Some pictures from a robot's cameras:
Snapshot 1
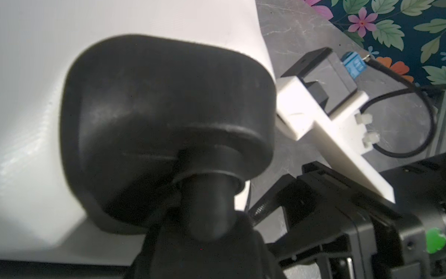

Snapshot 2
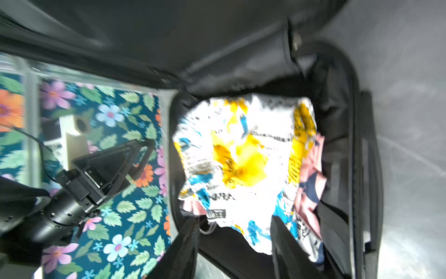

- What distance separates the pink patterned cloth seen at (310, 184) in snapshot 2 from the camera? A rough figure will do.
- Approx. 21 centimeters
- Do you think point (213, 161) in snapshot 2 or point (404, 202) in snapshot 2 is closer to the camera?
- Point (404, 202) in snapshot 2
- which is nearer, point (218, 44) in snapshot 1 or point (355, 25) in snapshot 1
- Point (218, 44) in snapshot 1
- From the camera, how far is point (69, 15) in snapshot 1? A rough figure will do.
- Approx. 8 centimeters
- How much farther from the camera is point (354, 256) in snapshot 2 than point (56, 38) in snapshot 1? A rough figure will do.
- 7 centimeters
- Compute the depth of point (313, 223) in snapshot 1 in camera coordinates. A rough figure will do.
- Approx. 15 centimeters
